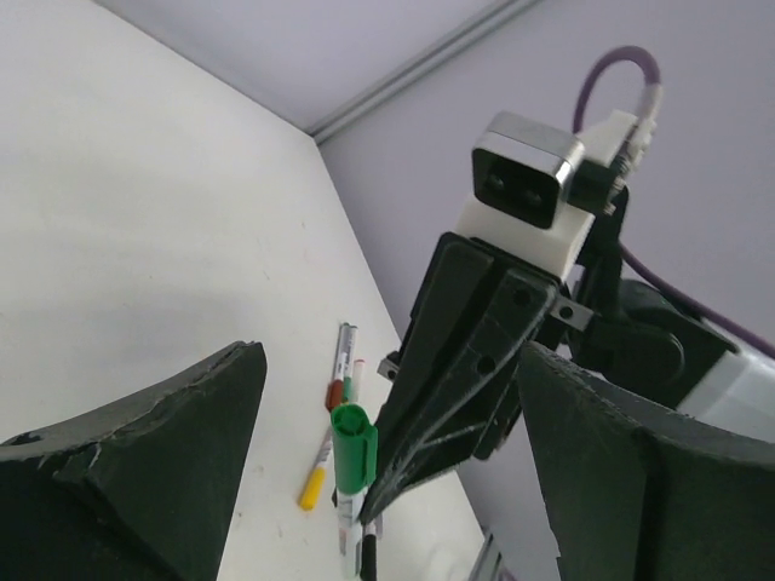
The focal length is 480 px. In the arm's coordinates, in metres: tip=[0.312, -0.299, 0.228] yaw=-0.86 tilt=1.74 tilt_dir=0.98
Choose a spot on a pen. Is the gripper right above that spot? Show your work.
Pen: at (354, 430)
Going straight down, the gripper lands: left of the picture
Gap right in the picture ≈ 0.011 m
Gap up in the picture ≈ -0.013 m
Picture right, in the arm's axes = (cos(yaw), sin(yaw)) = (cos(-0.86), sin(-0.86)) = (0.652, -0.758)
Picture up, in the arm's axes = (-sin(yaw), cos(yaw)) = (0.758, 0.652)
Move = gap right × picture right + gap up × picture up = 0.011 × (0.652, -0.758) + (-0.013) × (0.758, 0.652) = (-0.003, -0.017) m
Goal = tip + move = (0.312, -0.299) + (-0.003, -0.017) = (0.309, -0.316) m
Length of the move = √((-0.003)² + (-0.017)²) = 0.017 m
Lined up (within 0.02 m)? 0.017 < 0.02, so yes
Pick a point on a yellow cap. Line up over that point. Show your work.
Yellow cap: at (316, 478)
Going straight down, the gripper lands: left of the picture
Gap right in the picture ≈ 0.181 m
Gap up in the picture ≈ 0.146 m
Picture right, in the arm's axes = (cos(yaw), sin(yaw)) = (cos(-0.86), sin(-0.86)) = (0.652, -0.758)
Picture up, in the arm's axes = (-sin(yaw), cos(yaw)) = (0.758, 0.652)
Move = gap right × picture right + gap up × picture up = 0.181 × (0.652, -0.758) + 0.146 × (0.758, 0.652) = (0.229, -0.042) m
Goal = tip + move = (0.312, -0.299) + (0.229, -0.042) = (0.541, -0.341) m
Length of the move = √(0.229² + (-0.042)²) = 0.233 m
Lined up already (within 0.02 m)? 0.233 ≥ 0.02, so no
